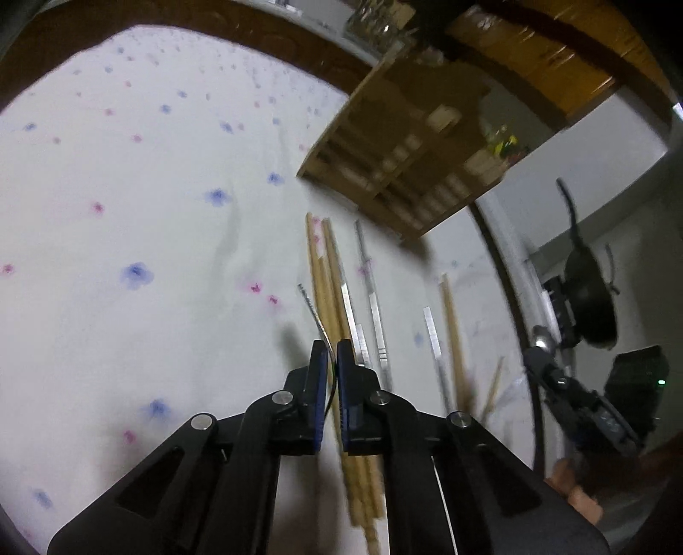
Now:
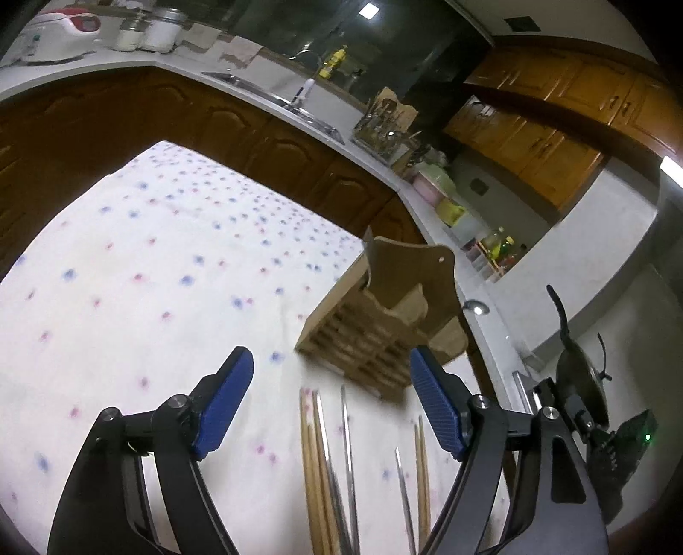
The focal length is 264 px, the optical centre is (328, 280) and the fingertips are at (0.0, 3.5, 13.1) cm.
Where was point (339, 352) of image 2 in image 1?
[352, 173]
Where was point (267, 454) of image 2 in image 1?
[266, 294]
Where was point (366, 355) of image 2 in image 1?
[385, 176]
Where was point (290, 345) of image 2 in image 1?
[291, 170]
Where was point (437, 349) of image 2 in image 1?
[474, 171]
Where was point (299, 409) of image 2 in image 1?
[307, 239]
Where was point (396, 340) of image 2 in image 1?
[424, 152]
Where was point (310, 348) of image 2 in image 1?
[316, 169]
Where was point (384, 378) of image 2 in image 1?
[407, 214]
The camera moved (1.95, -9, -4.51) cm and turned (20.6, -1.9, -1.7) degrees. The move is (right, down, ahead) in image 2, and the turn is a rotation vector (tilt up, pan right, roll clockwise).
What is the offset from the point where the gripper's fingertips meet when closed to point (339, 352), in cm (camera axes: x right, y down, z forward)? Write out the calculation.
Same point in image 1: (352, 173)
Lens distortion: too large to triangulate
Estimated depth ≈ 28.2 cm
Right of the camera ≈ 1.1 cm
Down from the camera ≈ 7.9 cm
From the fingertips = (right, down, depth) − fingertips = (1.1, 7.9, 28.2) − (0.0, 3.5, 13.1) = (1.1, 4.4, 15.1) cm
Between the fingers? no
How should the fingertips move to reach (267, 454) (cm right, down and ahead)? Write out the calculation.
Same point in image 1: (266, 294)
Lens distortion: too large to triangulate
Estimated depth ≈ 19.1 cm
Right of the camera ≈ -5.3 cm
Down from the camera ≈ 15.2 cm
From the fingertips = (right, down, depth) − fingertips = (-5.3, 15.2, 19.1) − (0.0, 3.5, 13.1) = (-5.3, 11.7, 6.0) cm
Between the fingers? no
